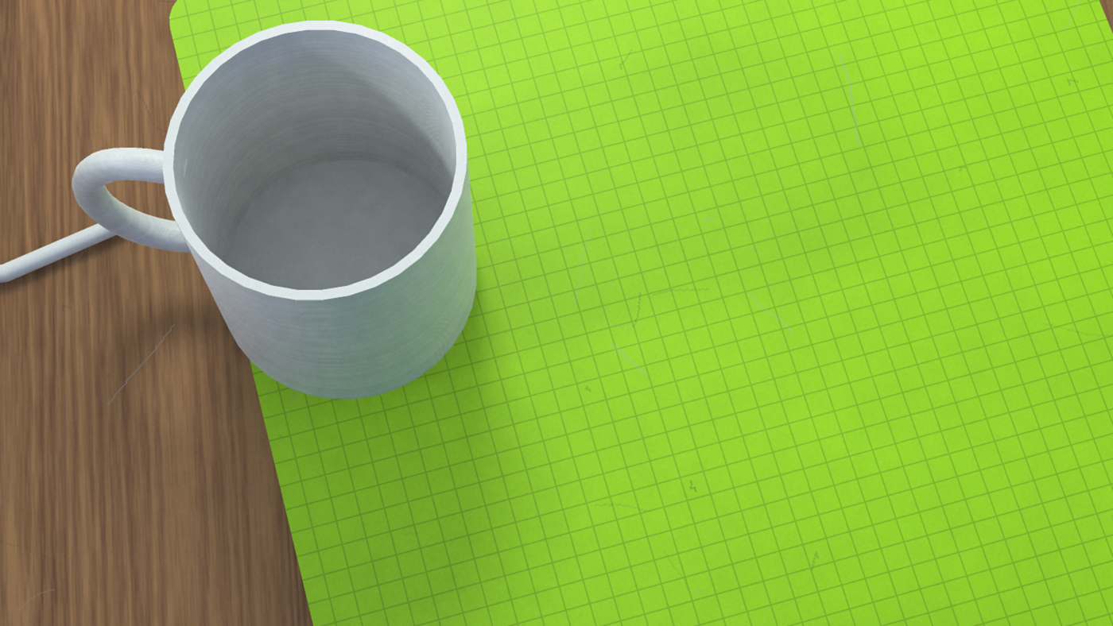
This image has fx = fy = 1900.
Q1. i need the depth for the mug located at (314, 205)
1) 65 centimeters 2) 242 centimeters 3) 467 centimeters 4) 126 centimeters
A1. 1

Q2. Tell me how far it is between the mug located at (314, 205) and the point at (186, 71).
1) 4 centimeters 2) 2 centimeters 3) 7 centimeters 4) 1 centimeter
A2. 3

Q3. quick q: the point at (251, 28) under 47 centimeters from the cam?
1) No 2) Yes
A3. 1

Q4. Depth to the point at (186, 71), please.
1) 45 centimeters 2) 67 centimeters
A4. 2

